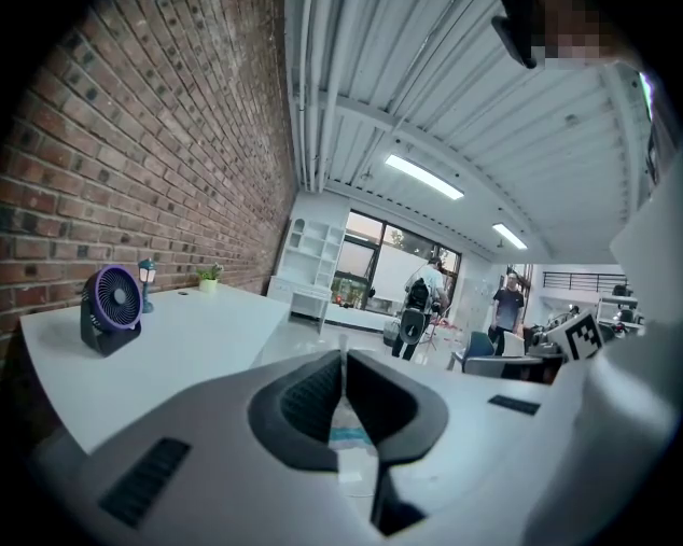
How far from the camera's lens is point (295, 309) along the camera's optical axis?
9.851ft

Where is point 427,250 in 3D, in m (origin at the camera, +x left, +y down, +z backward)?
(-2.174, -0.576, -3.867)

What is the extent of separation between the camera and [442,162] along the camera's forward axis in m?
1.760

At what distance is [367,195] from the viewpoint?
3.160 m

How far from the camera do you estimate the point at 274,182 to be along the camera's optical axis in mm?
1636

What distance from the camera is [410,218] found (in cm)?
337.1

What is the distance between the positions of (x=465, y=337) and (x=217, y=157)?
5281 millimetres

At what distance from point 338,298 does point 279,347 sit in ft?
6.103

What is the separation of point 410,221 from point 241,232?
11.300ft

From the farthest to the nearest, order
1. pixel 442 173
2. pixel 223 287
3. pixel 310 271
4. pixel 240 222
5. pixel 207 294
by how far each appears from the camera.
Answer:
pixel 310 271
pixel 442 173
pixel 240 222
pixel 223 287
pixel 207 294

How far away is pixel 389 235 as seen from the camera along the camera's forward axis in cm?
366.7

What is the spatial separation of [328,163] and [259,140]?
180.7cm

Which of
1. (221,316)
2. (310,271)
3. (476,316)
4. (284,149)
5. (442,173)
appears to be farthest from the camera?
(476,316)

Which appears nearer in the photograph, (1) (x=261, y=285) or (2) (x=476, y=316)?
(1) (x=261, y=285)

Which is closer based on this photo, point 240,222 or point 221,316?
point 221,316

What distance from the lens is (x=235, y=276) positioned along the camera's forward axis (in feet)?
4.601

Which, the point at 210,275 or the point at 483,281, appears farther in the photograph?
the point at 483,281

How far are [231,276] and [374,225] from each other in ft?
10.022

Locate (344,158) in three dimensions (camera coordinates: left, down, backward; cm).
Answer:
(-4.8, -186.0, -234.4)

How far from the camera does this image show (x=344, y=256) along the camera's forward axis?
3.501 metres

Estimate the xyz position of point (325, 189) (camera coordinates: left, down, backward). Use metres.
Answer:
(0.308, -1.678, -3.038)

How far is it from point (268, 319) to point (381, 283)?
3.160 meters

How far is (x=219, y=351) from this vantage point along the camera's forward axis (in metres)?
0.389
